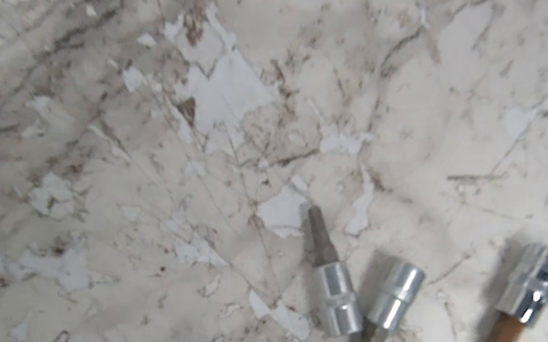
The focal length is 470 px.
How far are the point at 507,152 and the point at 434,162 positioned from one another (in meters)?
0.021

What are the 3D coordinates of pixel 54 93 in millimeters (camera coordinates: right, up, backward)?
(-62, 19, -138)

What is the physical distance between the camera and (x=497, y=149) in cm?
14.1

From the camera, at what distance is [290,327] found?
0.129 metres

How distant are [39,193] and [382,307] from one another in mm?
99

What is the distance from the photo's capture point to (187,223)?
0.133 metres

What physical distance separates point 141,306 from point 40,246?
0.032 metres

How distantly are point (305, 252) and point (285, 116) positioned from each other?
1.44 inches

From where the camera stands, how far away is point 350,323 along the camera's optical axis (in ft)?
0.395

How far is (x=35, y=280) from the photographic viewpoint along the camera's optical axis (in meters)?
0.128

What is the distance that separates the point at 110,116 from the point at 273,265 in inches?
2.38

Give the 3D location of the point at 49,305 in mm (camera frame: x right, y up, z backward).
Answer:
(-63, -36, -127)

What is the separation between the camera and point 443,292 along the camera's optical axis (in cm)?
13.3

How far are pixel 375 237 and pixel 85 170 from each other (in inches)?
3.29

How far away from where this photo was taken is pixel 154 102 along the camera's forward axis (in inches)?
5.47

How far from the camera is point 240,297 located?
5.10 inches

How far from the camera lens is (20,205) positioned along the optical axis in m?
0.132

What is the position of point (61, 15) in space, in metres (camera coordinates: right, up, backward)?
(-0.061, 0.040, -0.142)
